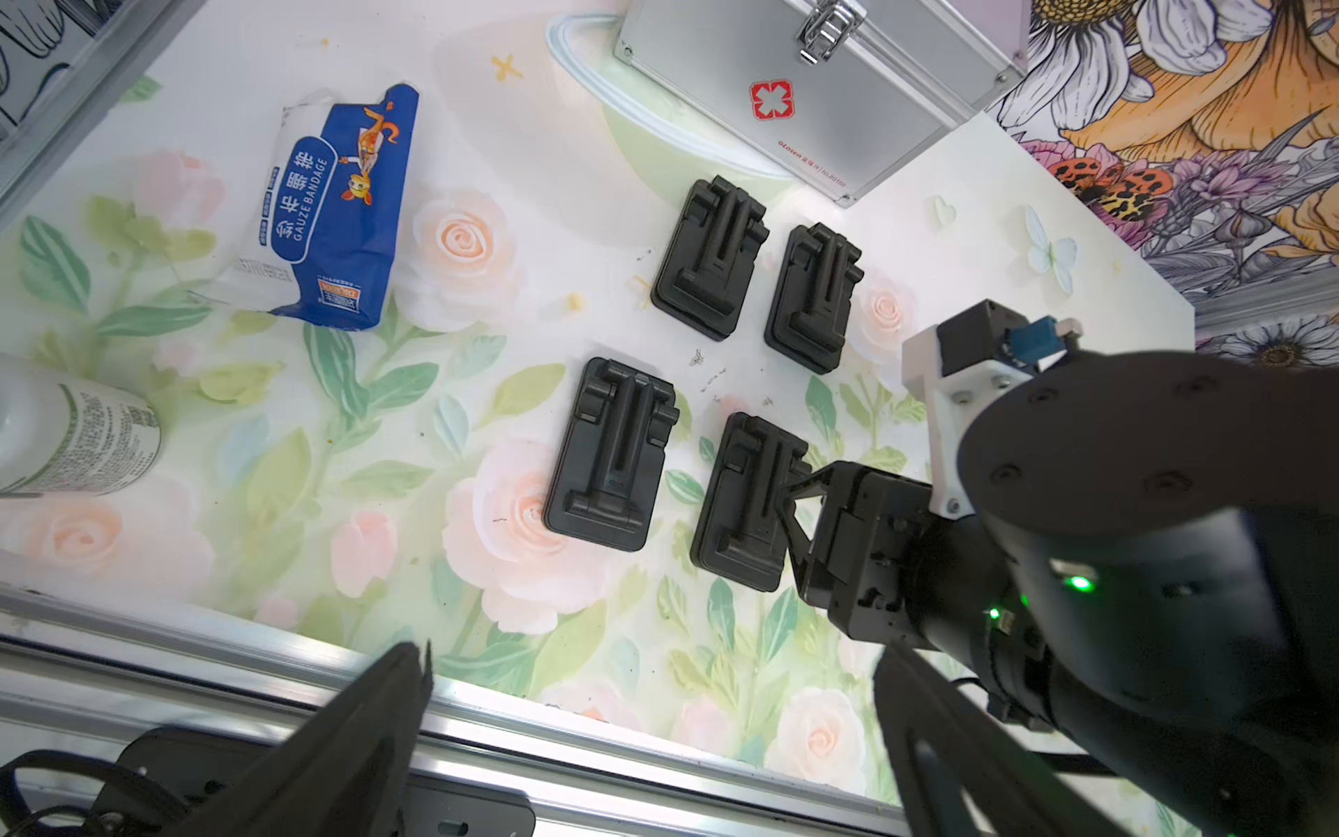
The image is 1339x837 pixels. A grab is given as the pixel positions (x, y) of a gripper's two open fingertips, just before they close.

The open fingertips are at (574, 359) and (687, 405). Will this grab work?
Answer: No

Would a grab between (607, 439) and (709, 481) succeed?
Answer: No

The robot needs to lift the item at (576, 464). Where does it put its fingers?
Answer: [[550, 431], [670, 475]]

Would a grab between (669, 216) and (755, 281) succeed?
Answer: Yes

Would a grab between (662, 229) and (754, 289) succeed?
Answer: Yes

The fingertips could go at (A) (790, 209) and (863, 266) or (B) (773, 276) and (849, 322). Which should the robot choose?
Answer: B

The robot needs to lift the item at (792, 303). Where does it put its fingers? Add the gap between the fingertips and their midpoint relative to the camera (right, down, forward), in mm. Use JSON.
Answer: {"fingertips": [[779, 250], [854, 303]], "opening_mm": 88, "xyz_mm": [146, -108, 424]}

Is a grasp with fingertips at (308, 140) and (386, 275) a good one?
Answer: No

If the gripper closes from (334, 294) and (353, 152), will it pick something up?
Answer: No

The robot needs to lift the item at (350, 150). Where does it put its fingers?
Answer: [[258, 179], [425, 248]]

